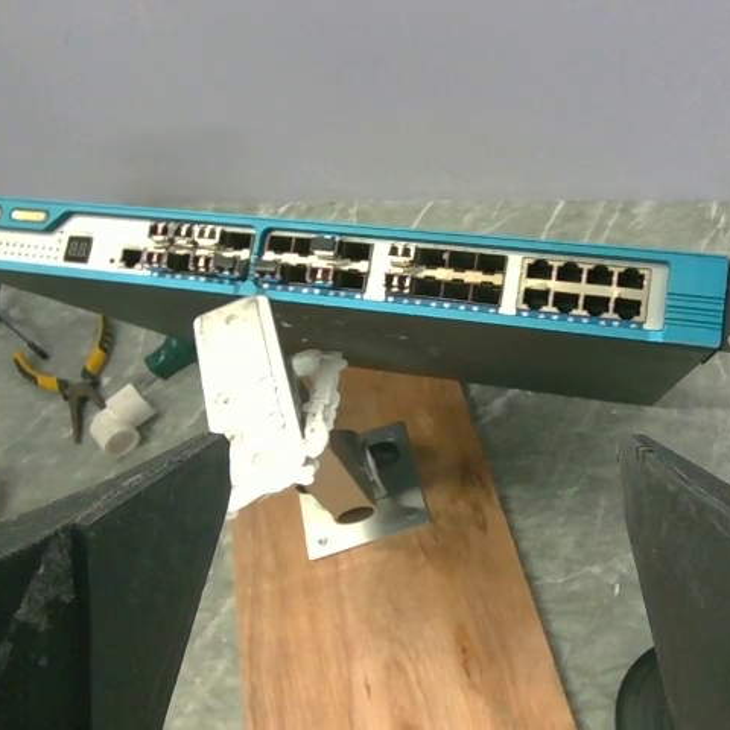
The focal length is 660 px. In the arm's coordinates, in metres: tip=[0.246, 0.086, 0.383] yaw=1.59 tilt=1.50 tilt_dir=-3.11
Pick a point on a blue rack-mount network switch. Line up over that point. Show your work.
Blue rack-mount network switch: pixel (583, 320)
Spot straight below the gripper: (525, 707)
Offset right in the image ≈ 0.051 m
Offset up in the image ≈ 0.123 m
Image right, in the arm's axes = (cos(yaw), sin(yaw)) = (cos(1.59), sin(1.59)) = (-0.019, 1.000)
Image up, in the arm's axes = (-sin(yaw), cos(yaw)) = (-1.000, -0.019)
Move = offset right × image right + offset up × image up = 0.051 × (-0.019, 1.000) + 0.123 × (-1.000, -0.019) = (-0.124, 0.049) m
Target = tip + move = (0.246, 0.086) + (-0.124, 0.049) = (0.122, 0.135) m
Length of the move = √((-0.124)² + 0.049²) = 0.133 m
Lined up to begin with (within 0.02 m)? 0.133 ≥ 0.02, so no
